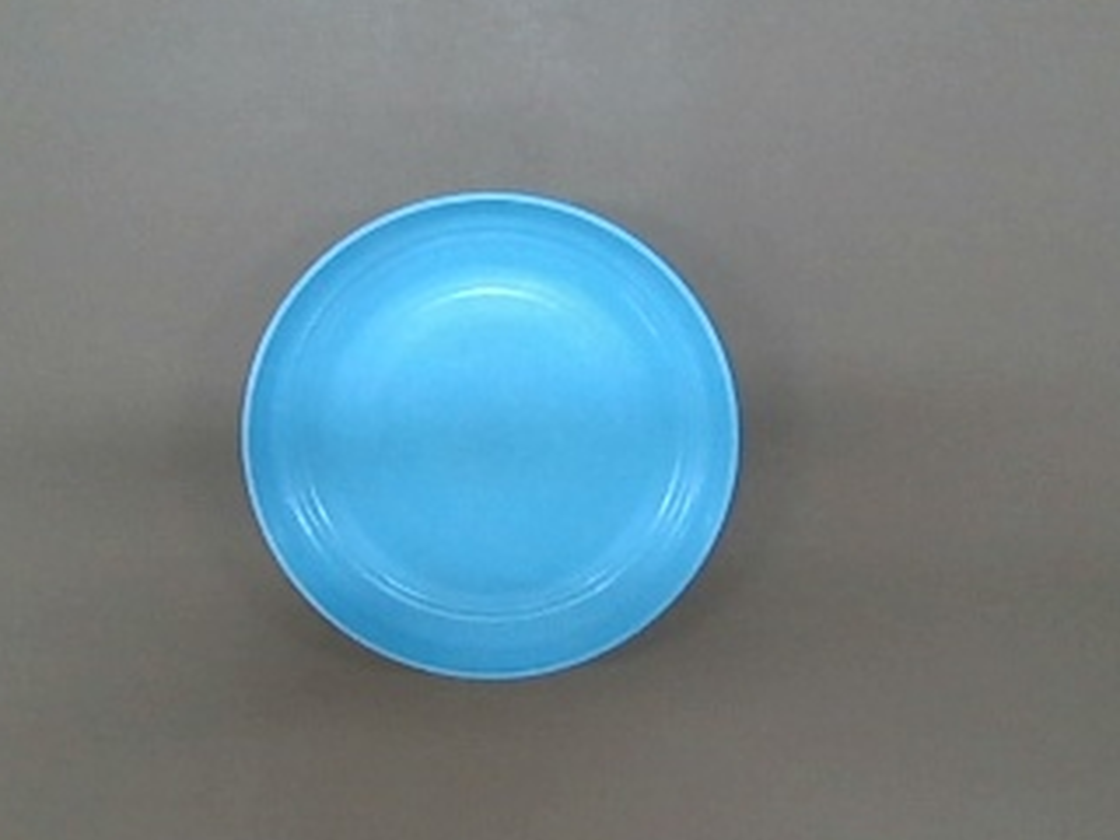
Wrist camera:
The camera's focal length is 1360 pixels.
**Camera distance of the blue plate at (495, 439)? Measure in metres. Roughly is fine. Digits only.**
0.56

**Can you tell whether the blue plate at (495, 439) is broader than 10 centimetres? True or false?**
true

